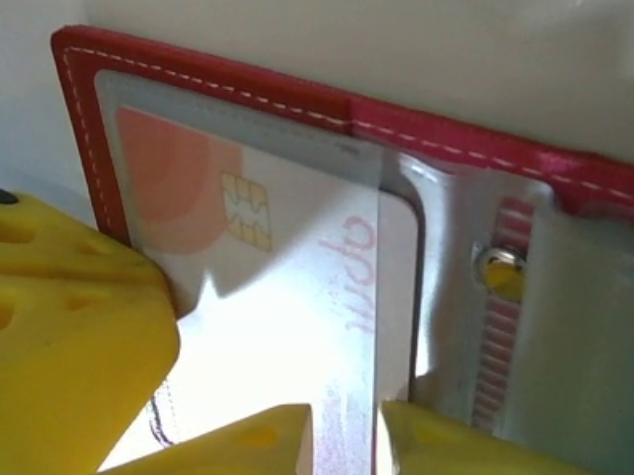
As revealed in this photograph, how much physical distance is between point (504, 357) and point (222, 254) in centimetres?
4.7

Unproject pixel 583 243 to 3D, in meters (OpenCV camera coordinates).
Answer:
(0.027, 0.001, 0.063)

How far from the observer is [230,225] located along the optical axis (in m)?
0.096

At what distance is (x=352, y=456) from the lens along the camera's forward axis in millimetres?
106

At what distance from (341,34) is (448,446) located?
5.1 cm

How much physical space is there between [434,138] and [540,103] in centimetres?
1.2

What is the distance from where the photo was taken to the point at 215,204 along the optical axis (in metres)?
0.096

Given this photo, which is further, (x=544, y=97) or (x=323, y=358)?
(x=323, y=358)

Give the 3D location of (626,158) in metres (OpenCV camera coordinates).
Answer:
(0.030, -0.008, 0.059)

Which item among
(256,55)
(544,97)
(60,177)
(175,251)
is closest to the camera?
(544,97)

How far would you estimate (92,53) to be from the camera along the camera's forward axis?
99 millimetres

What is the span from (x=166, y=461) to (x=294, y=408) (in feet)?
0.066

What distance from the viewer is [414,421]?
0.273ft

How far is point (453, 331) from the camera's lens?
0.079 meters

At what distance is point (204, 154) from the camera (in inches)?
3.63

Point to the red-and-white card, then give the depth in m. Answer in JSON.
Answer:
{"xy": [308, 289], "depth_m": 0.092}

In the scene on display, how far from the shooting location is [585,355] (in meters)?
0.069

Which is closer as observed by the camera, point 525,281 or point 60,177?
point 525,281
